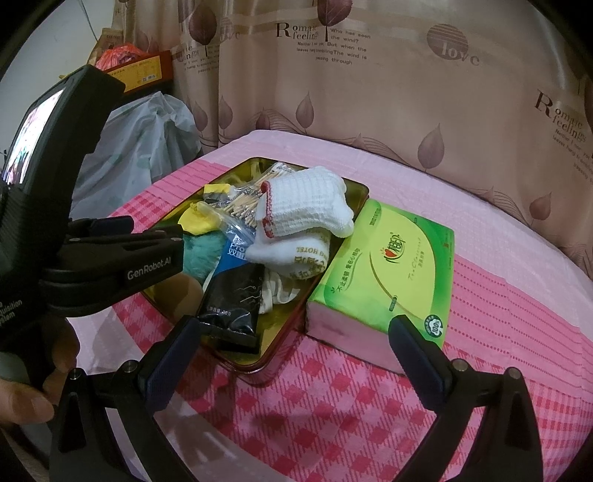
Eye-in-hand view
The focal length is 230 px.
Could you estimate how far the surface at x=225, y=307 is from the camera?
around 165 mm
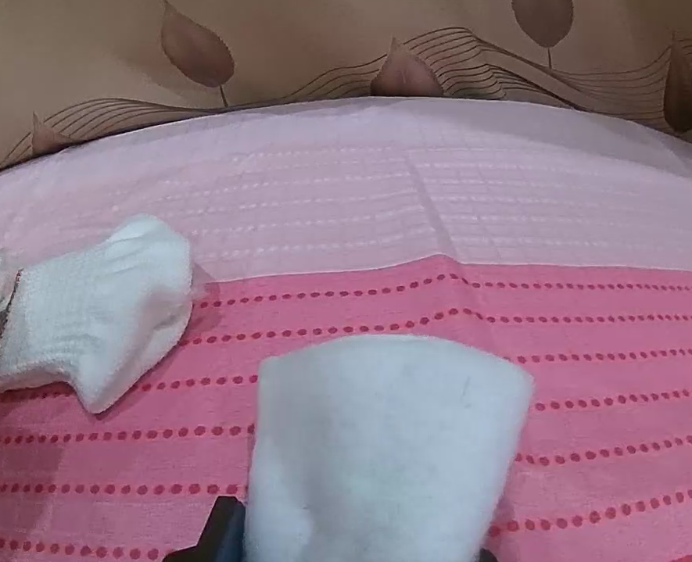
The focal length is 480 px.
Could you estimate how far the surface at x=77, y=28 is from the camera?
around 286 mm
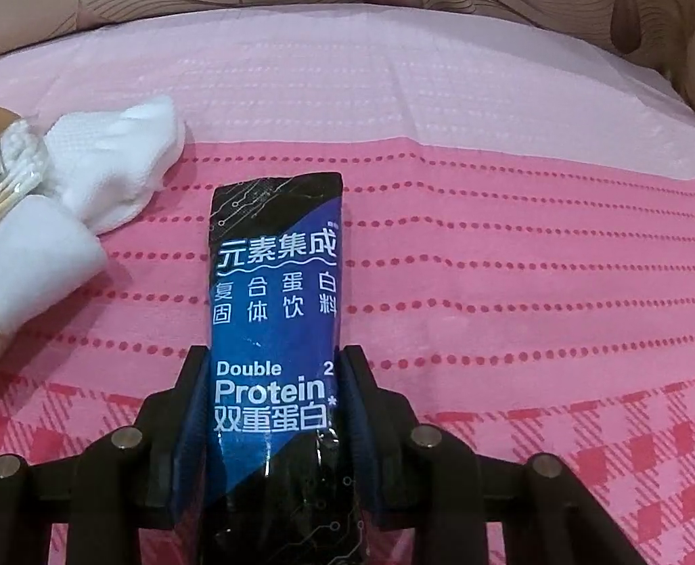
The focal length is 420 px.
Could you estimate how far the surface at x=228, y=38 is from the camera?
around 269 mm
